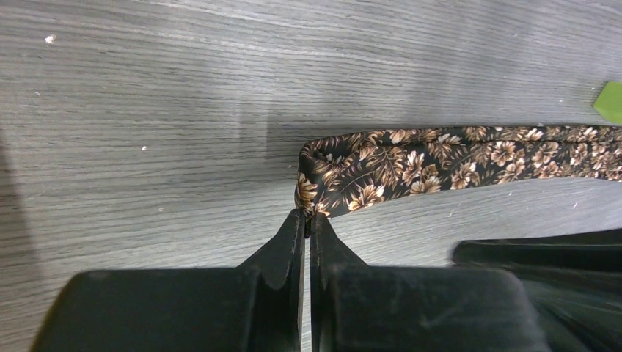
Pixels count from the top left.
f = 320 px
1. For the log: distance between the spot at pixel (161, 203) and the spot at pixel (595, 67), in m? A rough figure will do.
approximately 0.34m
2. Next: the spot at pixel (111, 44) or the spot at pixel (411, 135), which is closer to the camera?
the spot at pixel (111, 44)
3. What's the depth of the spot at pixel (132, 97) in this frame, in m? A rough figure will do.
approximately 0.12m
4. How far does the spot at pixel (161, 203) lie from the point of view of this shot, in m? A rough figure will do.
approximately 0.14m
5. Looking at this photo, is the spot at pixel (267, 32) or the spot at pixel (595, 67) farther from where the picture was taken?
the spot at pixel (595, 67)
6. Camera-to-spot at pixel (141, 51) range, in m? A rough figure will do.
approximately 0.11m
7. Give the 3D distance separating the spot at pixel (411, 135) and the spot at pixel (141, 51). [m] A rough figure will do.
approximately 0.15m
